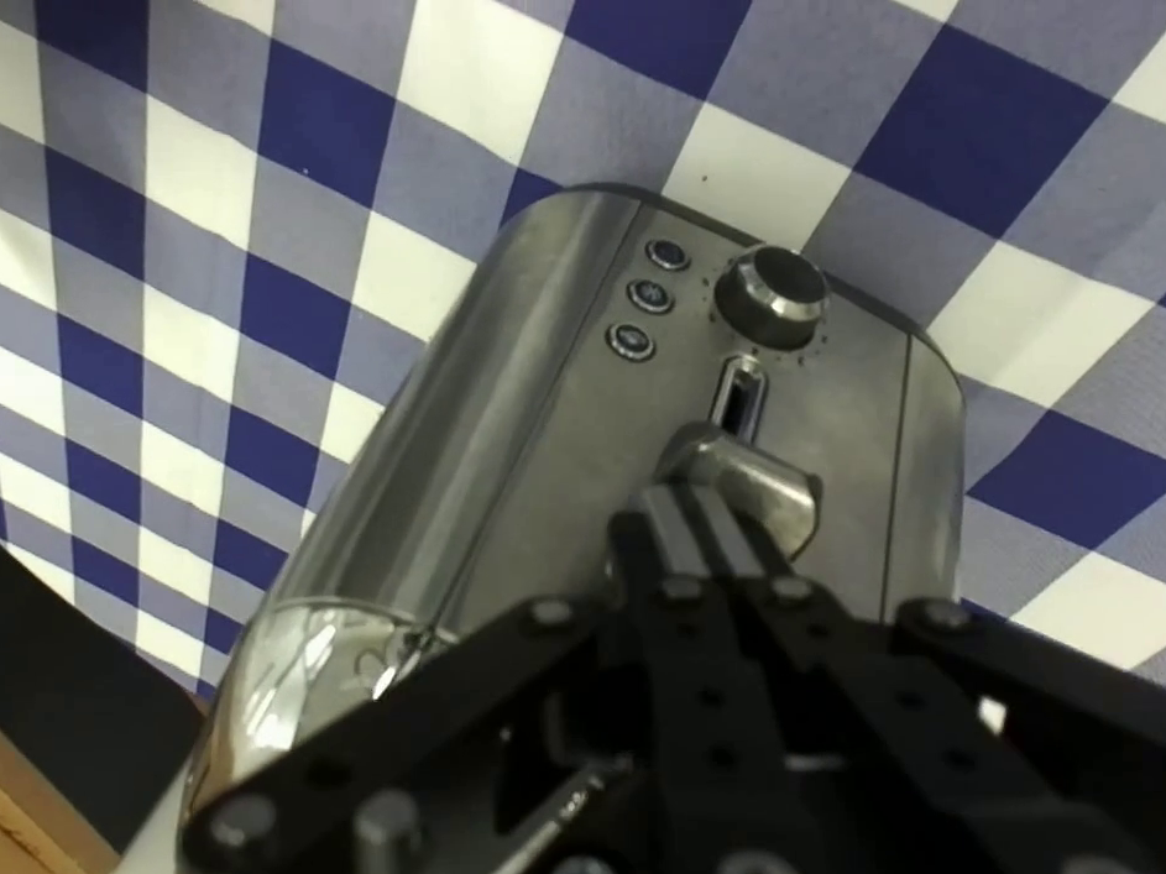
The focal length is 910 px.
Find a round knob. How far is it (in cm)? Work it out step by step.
Location: (774, 296)
Edge pixels: (729, 268), (818, 324)
Size in pixels = sqrt((818 - 729)^2 + (324 - 268)^2) = 105 px
Real size ≈ 2.6 cm
Distance = focal length * real size / size in pixels = 910 * 2.6 / 105 = 22.5 cm
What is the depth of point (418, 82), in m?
0.274
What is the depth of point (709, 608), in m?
0.124
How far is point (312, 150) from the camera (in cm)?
30.2
